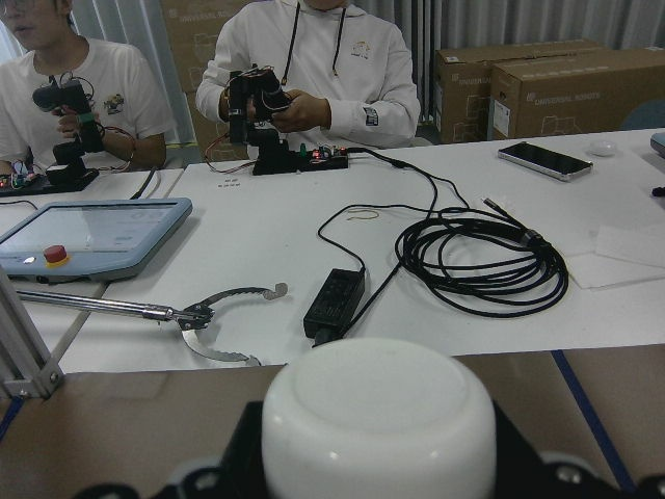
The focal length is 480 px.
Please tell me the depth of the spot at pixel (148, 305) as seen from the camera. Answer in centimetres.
60.5 centimetres
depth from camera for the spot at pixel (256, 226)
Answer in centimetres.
81.4 centimetres
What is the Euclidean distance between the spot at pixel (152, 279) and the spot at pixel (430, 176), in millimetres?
526 millimetres
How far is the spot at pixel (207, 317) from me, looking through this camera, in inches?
23.5 inches
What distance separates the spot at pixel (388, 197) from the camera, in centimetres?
86.1 centimetres
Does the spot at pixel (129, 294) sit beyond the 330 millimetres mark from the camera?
yep
